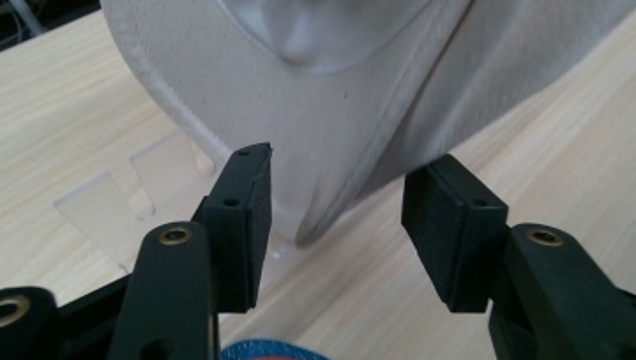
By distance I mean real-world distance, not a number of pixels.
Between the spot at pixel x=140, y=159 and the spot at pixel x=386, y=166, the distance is 12.5 centimeters.
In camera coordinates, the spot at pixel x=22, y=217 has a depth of 23.9 centimeters.
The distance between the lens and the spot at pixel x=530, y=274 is 6.5 centimeters.
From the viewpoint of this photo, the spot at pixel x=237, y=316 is 19.8 centimeters away.
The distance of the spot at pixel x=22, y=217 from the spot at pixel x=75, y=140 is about 6.6 centimeters.
